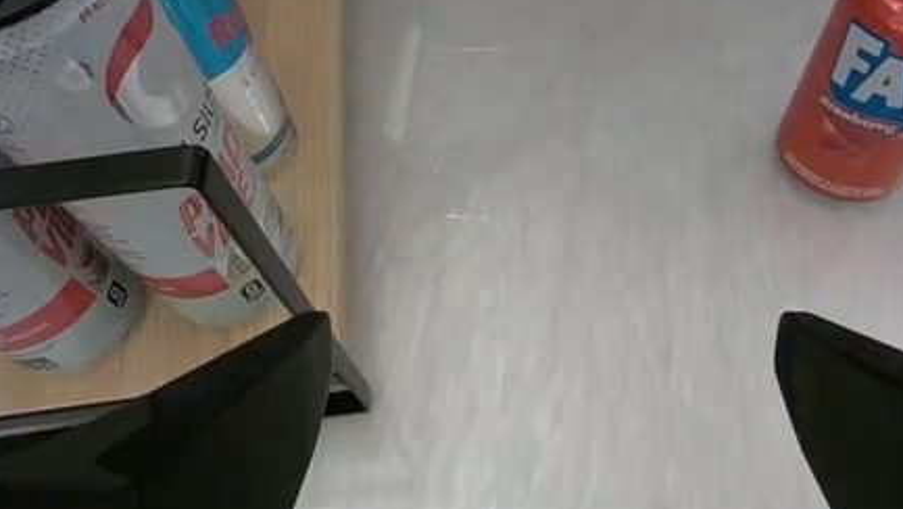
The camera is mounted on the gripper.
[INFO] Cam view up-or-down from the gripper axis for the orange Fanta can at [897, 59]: up
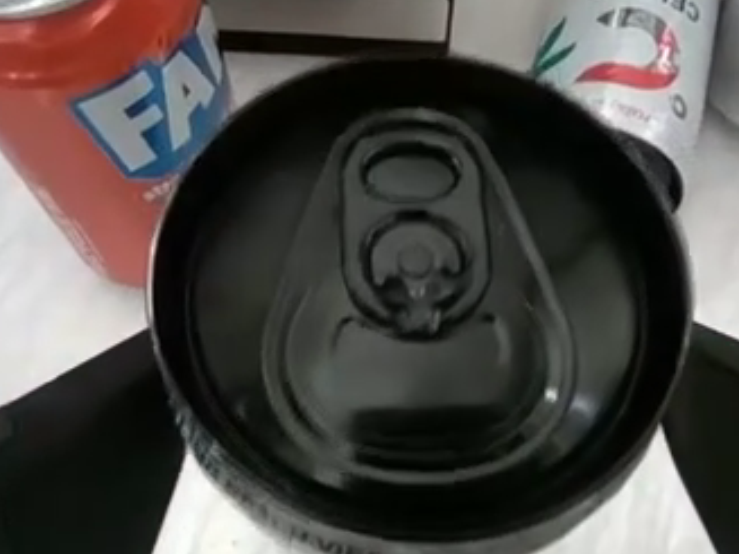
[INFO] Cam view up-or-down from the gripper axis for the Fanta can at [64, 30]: up
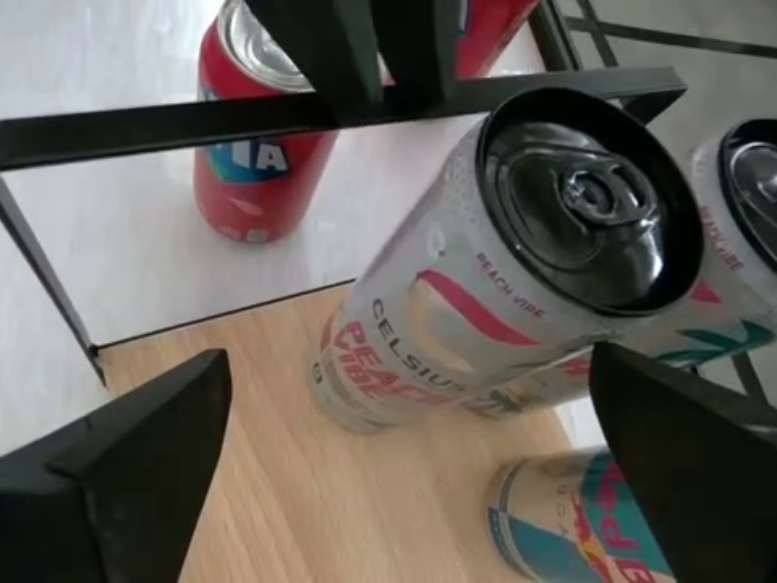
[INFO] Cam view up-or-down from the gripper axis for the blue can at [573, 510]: down
